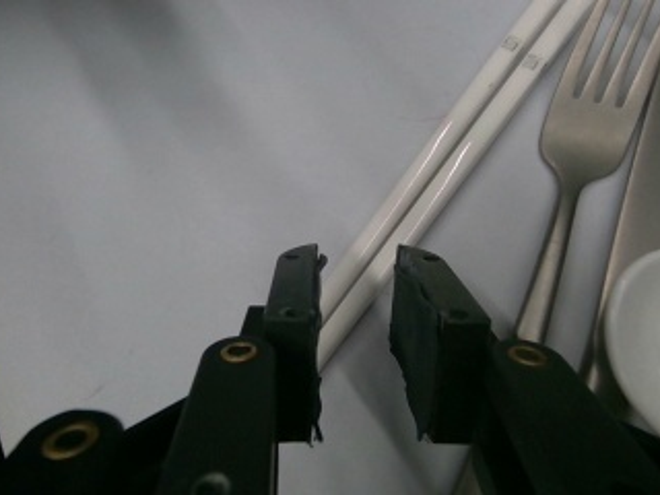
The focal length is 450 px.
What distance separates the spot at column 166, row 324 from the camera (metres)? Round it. 0.13
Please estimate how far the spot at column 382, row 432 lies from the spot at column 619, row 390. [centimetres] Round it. 6
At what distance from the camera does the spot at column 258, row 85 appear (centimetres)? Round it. 16
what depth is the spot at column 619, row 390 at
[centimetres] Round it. 11
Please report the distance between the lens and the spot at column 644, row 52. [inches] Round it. 6
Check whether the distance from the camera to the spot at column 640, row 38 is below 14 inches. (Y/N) Y
